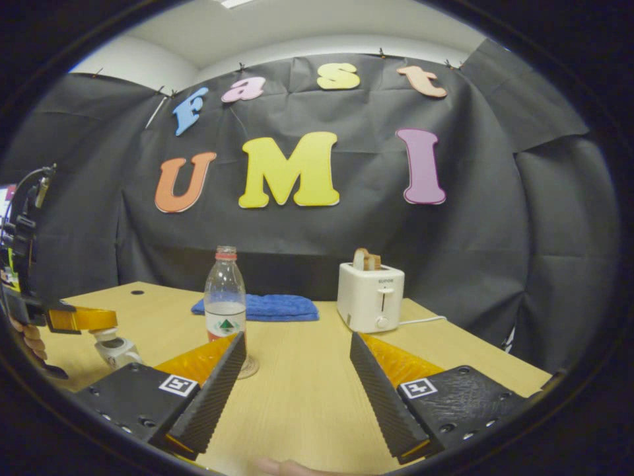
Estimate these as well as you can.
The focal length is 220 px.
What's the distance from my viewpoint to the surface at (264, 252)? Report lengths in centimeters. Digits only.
70.0

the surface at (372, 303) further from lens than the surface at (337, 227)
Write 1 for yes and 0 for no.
0

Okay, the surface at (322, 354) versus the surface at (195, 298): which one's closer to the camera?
surface at (322, 354)

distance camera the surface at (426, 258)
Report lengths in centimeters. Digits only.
62.4

